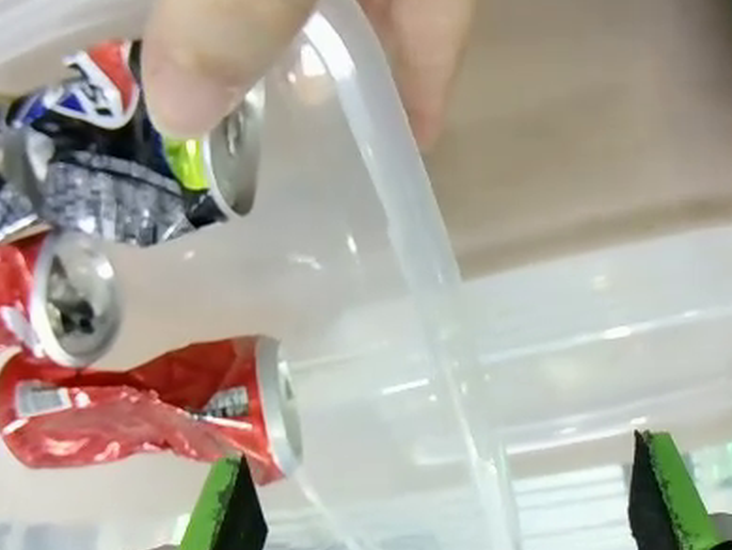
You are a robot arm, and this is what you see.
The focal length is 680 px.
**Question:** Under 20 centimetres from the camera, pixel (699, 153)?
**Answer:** No.

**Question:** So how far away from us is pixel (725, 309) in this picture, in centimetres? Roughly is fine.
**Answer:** 29 centimetres.

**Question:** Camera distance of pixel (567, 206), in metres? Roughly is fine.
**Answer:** 0.38 metres.

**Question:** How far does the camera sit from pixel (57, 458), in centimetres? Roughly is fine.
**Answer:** 24 centimetres.

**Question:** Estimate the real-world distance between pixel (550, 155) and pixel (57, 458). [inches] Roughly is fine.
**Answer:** 11 inches.

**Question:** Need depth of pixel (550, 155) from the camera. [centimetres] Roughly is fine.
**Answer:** 37 centimetres.

